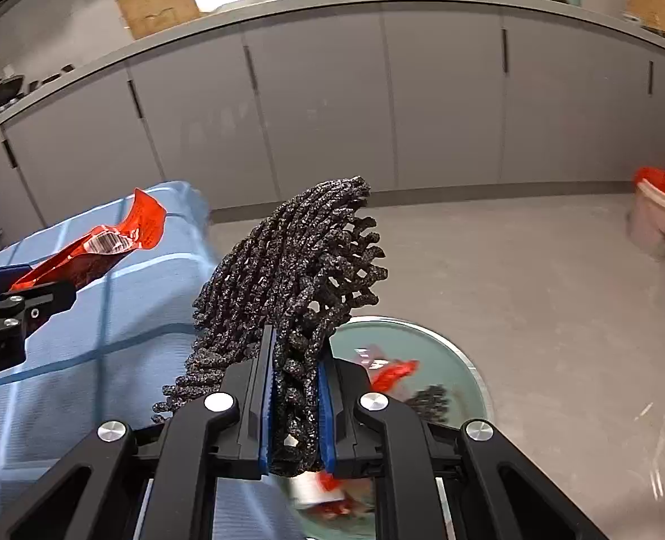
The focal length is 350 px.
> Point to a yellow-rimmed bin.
I don't see any yellow-rimmed bin in this image.
